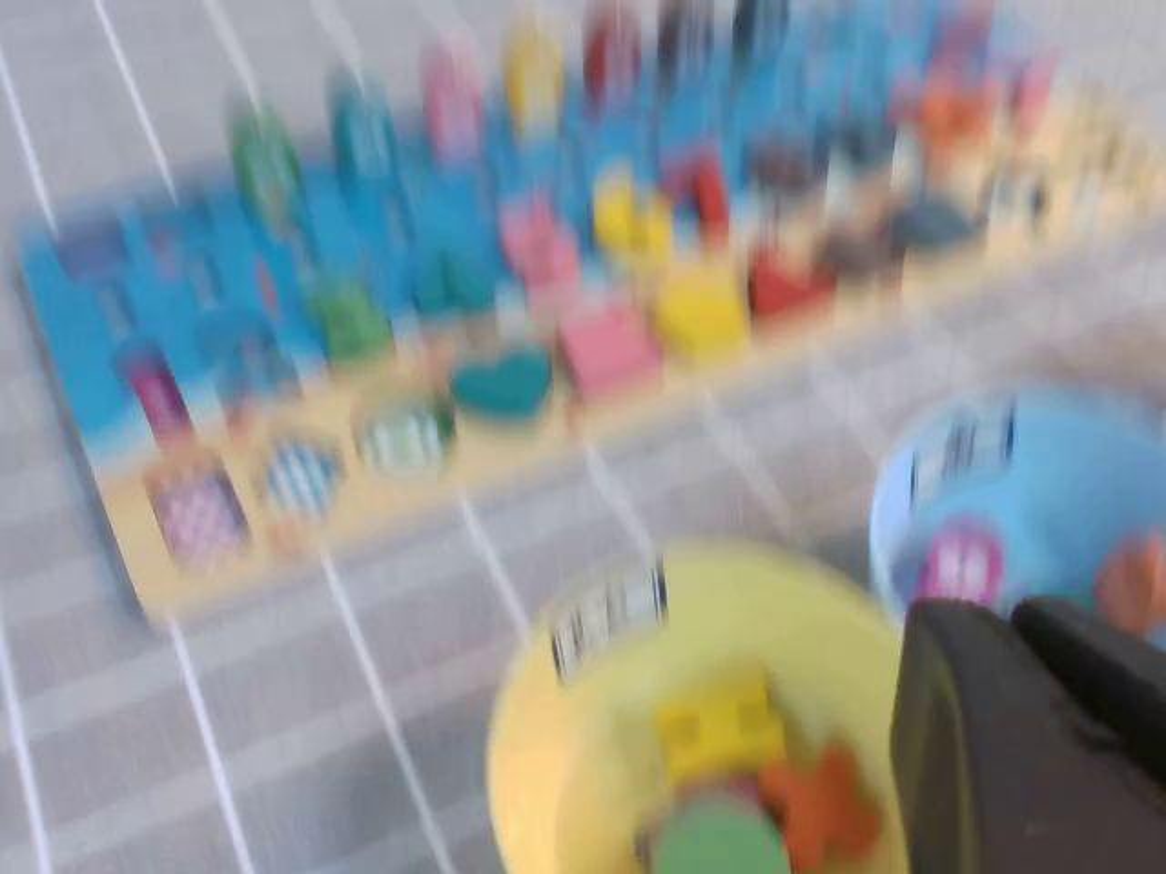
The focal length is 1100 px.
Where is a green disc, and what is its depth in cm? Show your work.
Location: (718, 836)
Opposite edges: (662, 835), (780, 835)
Apparent size = 780 - 662 = 118 px
Physical size: about 3.0 cm
Distance = focal length * physical size / apparent size = 1100 * 3.0 / 118 = 28.0 cm
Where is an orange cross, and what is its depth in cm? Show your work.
Location: (820, 805)
Opposite edges: (782, 825), (860, 793)
Apparent size = sqrt((860 - 782)^2 + (825 - 793)^2) = 84 px
Physical size: about 2.3 cm
Distance = focal length * physical size / apparent size = 1100 * 2.3 / 84 = 30.1 cm
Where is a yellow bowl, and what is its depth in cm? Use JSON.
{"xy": [572, 760], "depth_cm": 30.3}
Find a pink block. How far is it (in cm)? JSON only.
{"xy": [609, 346], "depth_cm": 38.3}
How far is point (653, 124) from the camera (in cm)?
47.6
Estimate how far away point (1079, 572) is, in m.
0.340
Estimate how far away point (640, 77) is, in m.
0.494
